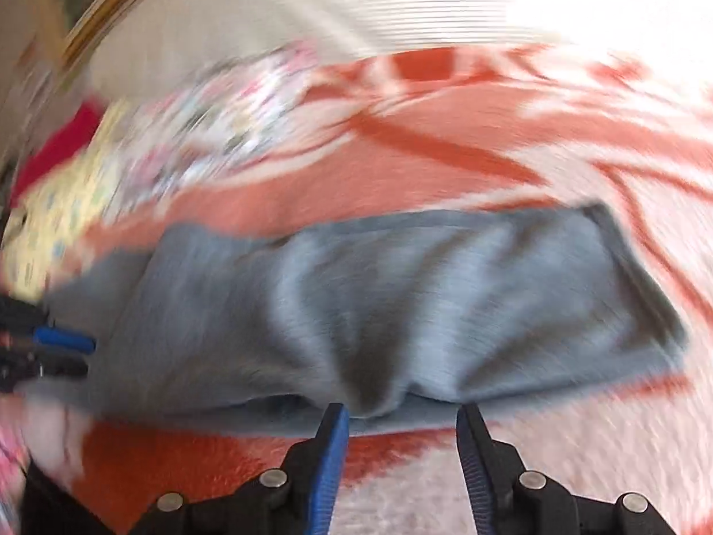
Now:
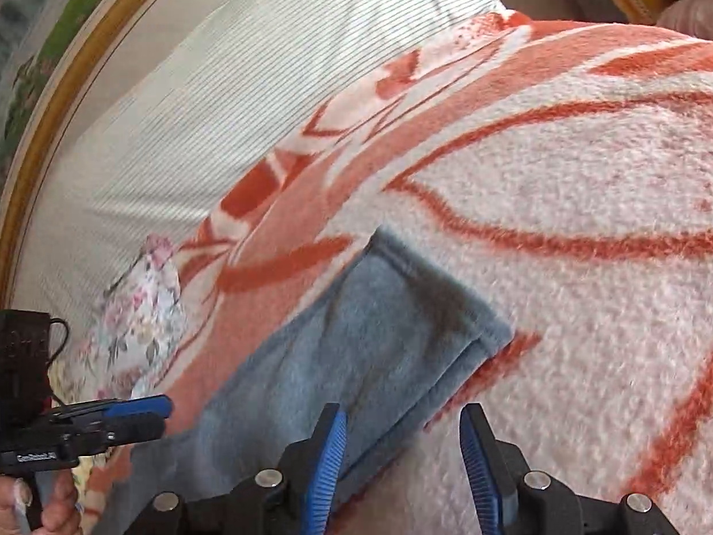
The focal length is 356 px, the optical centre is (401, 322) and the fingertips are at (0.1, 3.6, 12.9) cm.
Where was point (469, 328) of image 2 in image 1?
[668, 345]
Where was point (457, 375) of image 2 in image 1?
[637, 372]
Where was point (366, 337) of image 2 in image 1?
[562, 285]
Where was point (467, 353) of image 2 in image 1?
[652, 361]
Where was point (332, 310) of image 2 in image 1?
[529, 236]
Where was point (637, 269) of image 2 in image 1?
out of view
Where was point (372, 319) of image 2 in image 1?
[572, 273]
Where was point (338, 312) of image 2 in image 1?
[538, 242]
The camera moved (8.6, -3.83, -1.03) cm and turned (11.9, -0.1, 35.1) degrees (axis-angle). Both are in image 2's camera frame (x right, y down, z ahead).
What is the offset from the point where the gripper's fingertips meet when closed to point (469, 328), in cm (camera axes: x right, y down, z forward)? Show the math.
In image 1: (668, 345)
Lens distortion: too large to triangulate
Estimated depth ≈ 15.1 cm
Right of the camera = (x − centre x) × depth / focal length = (469 − 401) × 15.1 / 356 = 2.9 cm
Down from the camera = (y − centre y) × depth / focal length = (328 − 322) × 15.1 / 356 = 0.3 cm
From the fingertips = (right, down, depth) − fingertips = (2.9, 0.3, 15.1) − (0.1, 3.6, 12.9) = (2.8, -3.3, 2.2) cm
Would closing now pinch that exact spot? no
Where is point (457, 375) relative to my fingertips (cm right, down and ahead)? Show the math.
In image 1: (637, 372)
Lens distortion: too large to triangulate
Estimated depth ≈ 14.7 cm
Right of the camera = (x − centre x) × depth / focal length = (457 − 401) × 14.7 / 356 = 2.3 cm
Down from the camera = (y − centre y) × depth / focal length = (375 − 322) × 14.7 / 356 = 2.2 cm
From the fingertips = (right, down, depth) − fingertips = (2.3, 2.2, 14.7) − (0.1, 3.6, 12.9) = (2.2, -1.4, 1.8) cm
Would closing now pinch that exact spot? no
